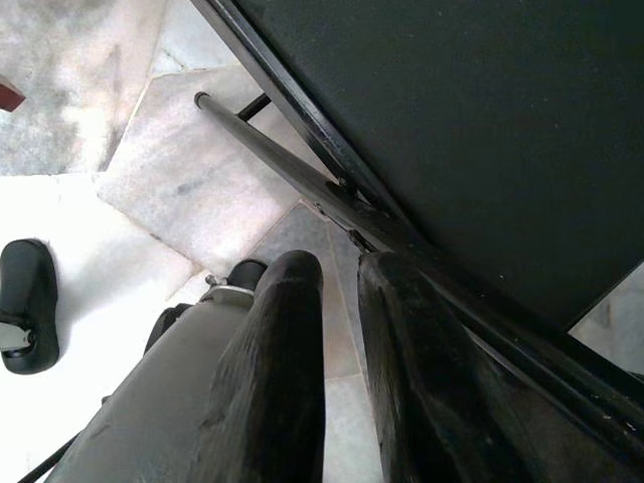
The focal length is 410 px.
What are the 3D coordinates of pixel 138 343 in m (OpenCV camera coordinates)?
(-0.290, 0.165, 0.640)

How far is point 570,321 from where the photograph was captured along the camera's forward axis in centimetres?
25.4

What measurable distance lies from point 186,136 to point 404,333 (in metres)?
0.619

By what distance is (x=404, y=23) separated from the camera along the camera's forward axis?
0.750 ft

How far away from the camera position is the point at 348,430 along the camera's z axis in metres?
0.684

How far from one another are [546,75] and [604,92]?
0.128 ft

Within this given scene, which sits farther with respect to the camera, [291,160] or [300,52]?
[291,160]

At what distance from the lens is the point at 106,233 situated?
628 mm

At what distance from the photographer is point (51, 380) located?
62.5 centimetres

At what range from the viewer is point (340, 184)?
26.7 centimetres

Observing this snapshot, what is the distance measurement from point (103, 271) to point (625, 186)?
0.656m

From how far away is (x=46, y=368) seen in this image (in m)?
0.618

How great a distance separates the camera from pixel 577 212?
0.248 m

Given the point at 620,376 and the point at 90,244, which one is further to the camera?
the point at 90,244

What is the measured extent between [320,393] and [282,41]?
0.703ft

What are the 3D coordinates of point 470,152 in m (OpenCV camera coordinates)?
(0.088, -0.051, 0.238)

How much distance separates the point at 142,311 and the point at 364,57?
21.97 inches

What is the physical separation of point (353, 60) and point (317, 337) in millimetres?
199

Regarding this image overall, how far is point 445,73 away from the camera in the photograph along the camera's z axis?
233mm

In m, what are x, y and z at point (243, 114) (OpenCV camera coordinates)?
(-0.084, -0.134, 0.432)

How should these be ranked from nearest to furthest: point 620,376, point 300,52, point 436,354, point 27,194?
1. point 436,354
2. point 620,376
3. point 300,52
4. point 27,194

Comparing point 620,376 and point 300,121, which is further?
point 300,121

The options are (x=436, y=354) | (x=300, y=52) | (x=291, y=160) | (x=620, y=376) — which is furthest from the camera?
(x=291, y=160)
